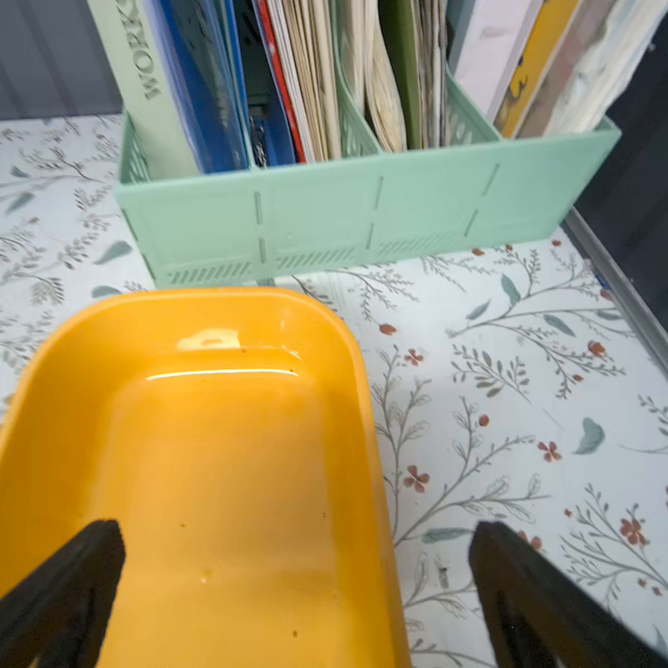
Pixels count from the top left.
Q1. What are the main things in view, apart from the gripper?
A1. A yellow-orange tray, a green organizer, books and folders, and a floral surface.

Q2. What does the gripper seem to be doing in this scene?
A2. It seems to be reaching toward or over an empty tray on a table.

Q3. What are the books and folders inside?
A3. A light green organizer

Q4. The book organizer at (x=359, y=220): how do the jaws need to move on all three axes to get there? Use a full sentence.
A4. The gripper-frame move from the fingertips to the book organizer at (x=359, y=220) is 41 millimeters to the right, 32 millimeters up and 210 millimeters forward.

